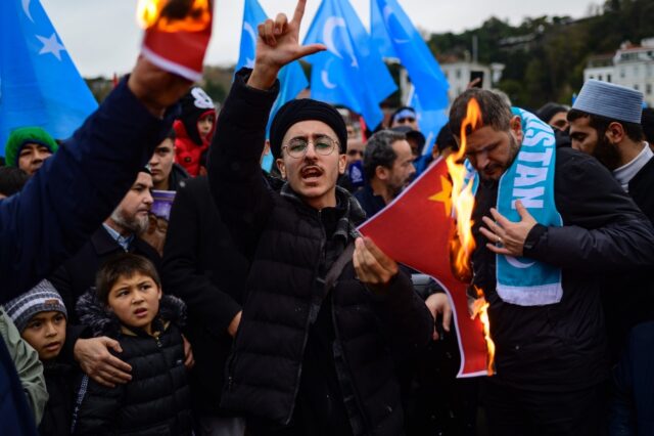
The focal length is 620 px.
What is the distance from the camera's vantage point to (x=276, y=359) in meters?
2.13

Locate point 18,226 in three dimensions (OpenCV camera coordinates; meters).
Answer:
(-0.66, 0.02, 1.32)

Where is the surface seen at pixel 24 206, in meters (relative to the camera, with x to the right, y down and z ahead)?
(-0.65, -0.03, 1.33)

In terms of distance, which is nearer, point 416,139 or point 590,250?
point 590,250

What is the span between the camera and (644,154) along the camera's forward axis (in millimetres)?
3303

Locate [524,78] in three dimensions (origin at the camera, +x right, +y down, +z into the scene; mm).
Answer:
(24996, -17633, 77812)

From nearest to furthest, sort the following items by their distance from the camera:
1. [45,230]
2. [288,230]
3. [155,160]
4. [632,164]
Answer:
[45,230], [288,230], [632,164], [155,160]

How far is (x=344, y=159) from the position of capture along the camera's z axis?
8.34ft

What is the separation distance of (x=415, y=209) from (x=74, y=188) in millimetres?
1049

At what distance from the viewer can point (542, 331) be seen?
108 inches

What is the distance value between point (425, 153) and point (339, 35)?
178cm

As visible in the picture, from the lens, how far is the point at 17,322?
2787 millimetres

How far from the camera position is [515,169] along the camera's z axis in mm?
2842

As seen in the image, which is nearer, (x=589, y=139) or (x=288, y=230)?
(x=288, y=230)

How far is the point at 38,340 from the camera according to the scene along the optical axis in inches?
110

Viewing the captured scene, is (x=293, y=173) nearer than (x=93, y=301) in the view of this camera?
Yes

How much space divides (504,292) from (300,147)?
1180mm

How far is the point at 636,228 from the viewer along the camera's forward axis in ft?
8.72

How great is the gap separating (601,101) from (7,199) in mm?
3000

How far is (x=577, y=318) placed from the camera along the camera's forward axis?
2.76 m

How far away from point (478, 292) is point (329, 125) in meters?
0.89

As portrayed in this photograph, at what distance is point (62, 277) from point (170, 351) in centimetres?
67

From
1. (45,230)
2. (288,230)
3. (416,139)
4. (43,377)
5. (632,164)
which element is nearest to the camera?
(45,230)
